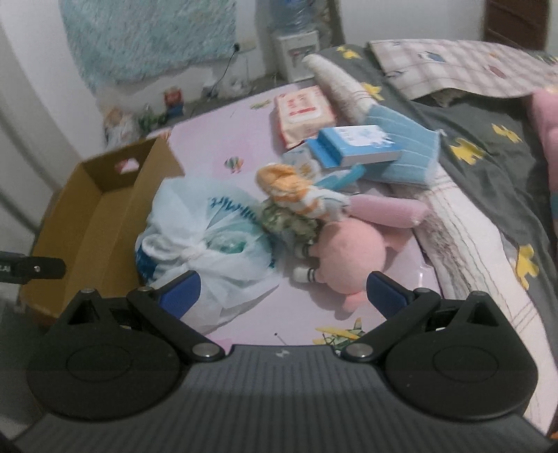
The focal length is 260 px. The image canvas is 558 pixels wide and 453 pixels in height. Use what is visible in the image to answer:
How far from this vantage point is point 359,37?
1.640 m

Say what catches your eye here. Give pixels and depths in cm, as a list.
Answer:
- knotted white plastic bag [206,240]: 32.5 cm
- pink tissue pack [303,112]: 54.0 cm
- pink plush toy [349,258]: 30.8 cm
- blue folded cloth [405,153]: 39.8 cm
- grey quilt [471,139]: 45.3 cm
- blue tissue box [356,143]: 37.5 cm

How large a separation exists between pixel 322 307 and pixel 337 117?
404mm

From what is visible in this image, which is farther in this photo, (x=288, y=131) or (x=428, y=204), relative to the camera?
(x=288, y=131)

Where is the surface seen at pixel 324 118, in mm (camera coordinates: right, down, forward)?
(86, -216, 519)

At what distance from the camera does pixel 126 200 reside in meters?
0.530

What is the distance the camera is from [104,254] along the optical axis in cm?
45.0

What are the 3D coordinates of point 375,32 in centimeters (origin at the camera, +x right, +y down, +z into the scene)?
(74.2, -152.6, 161.7)

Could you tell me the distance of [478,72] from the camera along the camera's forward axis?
0.537 m

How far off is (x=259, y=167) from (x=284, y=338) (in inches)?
13.50

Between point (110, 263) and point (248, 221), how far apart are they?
0.212m

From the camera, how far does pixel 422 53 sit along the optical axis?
1.898 feet

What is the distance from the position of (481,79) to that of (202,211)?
0.822 m

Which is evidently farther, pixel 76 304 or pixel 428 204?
pixel 428 204

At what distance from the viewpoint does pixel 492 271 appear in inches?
10.80

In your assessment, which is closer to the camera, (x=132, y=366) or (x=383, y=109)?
(x=132, y=366)

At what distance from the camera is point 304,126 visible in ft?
1.682

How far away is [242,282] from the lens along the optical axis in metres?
0.322
